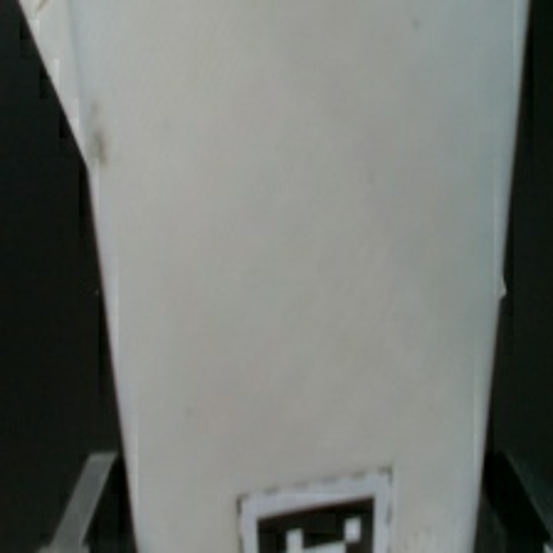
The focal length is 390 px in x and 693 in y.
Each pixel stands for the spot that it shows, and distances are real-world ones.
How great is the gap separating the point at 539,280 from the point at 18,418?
0.332 meters

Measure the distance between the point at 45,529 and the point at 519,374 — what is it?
0.321m

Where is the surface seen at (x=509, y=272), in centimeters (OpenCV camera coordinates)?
(14.3, 0.0, 24.5)

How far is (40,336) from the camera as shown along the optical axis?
0.235 meters

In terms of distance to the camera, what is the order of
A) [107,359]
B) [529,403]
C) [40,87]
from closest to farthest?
[40,87], [107,359], [529,403]

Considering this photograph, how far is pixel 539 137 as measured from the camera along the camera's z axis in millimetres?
228

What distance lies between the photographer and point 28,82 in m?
0.204

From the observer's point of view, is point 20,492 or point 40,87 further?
point 20,492

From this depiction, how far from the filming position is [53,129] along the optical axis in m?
0.210

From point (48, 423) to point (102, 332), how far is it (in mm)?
55

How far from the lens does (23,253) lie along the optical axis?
22.4 cm

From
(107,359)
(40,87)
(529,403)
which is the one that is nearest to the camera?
(40,87)

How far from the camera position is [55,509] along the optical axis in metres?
0.259

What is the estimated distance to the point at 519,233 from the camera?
240 millimetres

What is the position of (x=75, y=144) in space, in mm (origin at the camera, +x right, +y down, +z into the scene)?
(-111, -39, 212)

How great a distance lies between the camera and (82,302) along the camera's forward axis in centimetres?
23.0

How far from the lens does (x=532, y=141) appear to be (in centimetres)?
22.9

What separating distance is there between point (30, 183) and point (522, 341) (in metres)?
0.303

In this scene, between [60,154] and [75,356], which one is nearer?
[60,154]

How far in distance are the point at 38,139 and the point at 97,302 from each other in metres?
0.058

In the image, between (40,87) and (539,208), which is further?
(539,208)

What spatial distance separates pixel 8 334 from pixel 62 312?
36 mm

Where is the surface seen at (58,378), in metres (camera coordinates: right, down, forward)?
(-0.137, 0.037, 0.241)
